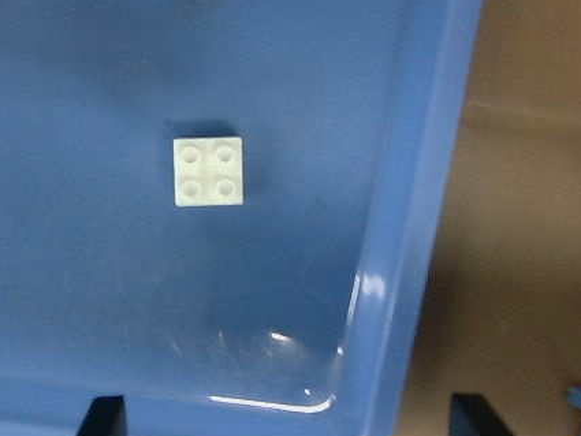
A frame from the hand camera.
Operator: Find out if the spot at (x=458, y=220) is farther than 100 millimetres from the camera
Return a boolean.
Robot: True
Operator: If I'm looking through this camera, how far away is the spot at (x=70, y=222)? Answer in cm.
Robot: 34.3
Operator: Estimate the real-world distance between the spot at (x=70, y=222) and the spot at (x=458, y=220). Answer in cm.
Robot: 21.9
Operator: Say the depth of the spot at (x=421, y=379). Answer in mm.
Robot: 391
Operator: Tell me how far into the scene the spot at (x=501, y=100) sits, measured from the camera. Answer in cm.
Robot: 35.9
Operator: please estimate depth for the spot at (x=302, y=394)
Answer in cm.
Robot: 37.7
